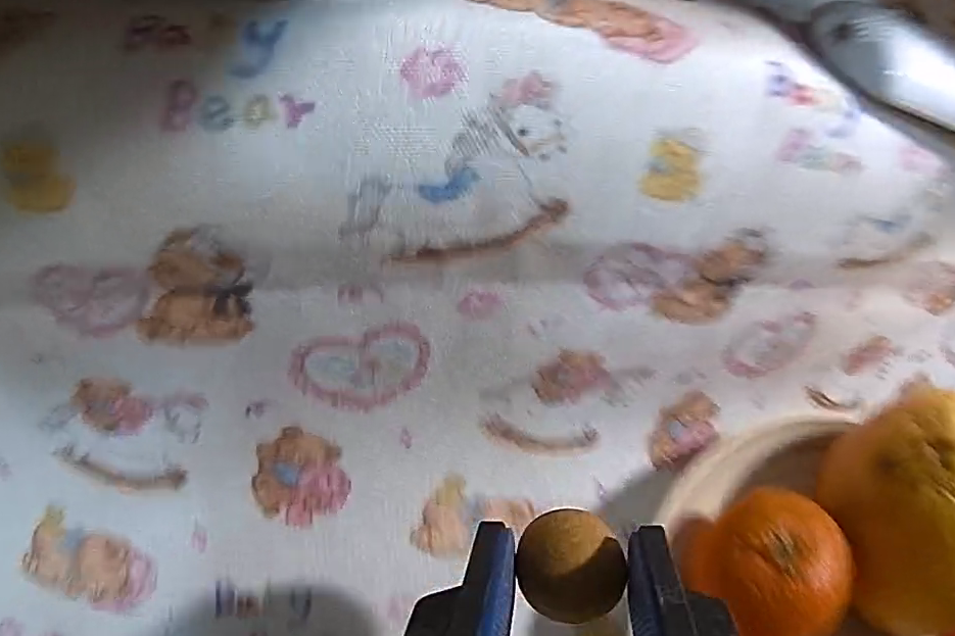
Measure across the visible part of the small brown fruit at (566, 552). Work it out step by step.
Actual size: about 2.4 cm
Edge pixels: (552, 510), (589, 621)
Apparent size = sqrt((589 - 552)^2 + (621 - 510)^2) = 117 px
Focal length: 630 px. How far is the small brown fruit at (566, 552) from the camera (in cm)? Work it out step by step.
Depth = focal length * actual size / apparent size = 630 * 2.4 / 117 = 12.9 cm
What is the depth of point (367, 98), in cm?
9.9
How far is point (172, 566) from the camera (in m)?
0.156
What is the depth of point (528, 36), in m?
0.104
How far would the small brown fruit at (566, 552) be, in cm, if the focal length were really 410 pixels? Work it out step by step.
Depth = focal length * actual size / apparent size = 410 * 2.4 / 117 = 8.4 cm
